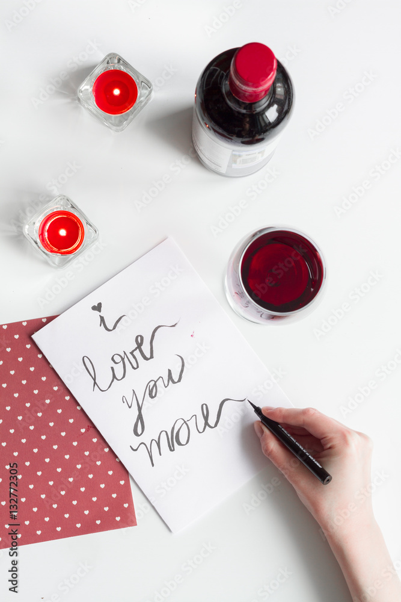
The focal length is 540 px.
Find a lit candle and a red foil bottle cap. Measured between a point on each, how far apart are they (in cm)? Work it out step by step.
Lit candle: pixel (115, 92), depth ≈ 46.1 cm
Red foil bottle cap: pixel (252, 72), depth ≈ 33.8 cm
Difference in the image plane ≈ 11.0 cm
Depth difference = 46.1 - 33.8 = 12.3 cm
Total distance = √(difference in the image plane² + depth difference²) = √(11.0² + 12.3²) = 16.5 cm
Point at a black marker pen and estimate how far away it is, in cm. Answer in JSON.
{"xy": [293, 446], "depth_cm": 45.3}
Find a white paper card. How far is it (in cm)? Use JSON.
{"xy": [165, 383], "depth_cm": 48.1}
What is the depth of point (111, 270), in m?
0.479
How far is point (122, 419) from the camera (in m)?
0.480
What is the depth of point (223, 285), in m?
0.482
